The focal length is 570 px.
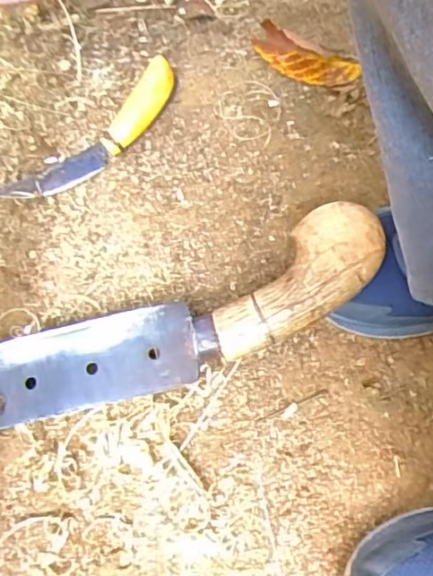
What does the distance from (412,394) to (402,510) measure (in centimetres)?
9.2

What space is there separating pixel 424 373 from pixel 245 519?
7.63 inches

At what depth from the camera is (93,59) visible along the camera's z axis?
60.3 cm

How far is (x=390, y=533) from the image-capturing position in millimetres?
428

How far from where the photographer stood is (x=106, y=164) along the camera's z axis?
57.1 cm

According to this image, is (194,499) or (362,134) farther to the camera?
(362,134)

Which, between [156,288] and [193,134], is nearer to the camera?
[156,288]

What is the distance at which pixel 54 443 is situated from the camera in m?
0.483

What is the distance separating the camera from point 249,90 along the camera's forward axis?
58.9 centimetres

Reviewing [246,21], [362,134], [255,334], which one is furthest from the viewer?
[246,21]

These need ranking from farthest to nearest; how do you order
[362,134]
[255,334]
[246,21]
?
[246,21] → [362,134] → [255,334]

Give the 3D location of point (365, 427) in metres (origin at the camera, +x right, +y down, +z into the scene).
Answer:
(0.122, 0.114, 0.474)

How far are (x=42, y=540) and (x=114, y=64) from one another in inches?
18.05

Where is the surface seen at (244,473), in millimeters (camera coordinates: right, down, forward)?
(22, 146, 462)

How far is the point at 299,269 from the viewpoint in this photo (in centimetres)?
44.6

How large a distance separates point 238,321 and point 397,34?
0.928ft

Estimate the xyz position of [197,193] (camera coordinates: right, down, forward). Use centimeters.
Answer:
(-1.8, -9.3, 55.2)

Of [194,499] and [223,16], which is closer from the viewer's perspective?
[194,499]

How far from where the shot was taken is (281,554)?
44.5cm

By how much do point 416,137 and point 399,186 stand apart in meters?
0.033

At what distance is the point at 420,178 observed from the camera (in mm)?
300

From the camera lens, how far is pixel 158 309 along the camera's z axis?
0.473 metres

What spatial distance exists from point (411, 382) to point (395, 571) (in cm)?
15.3
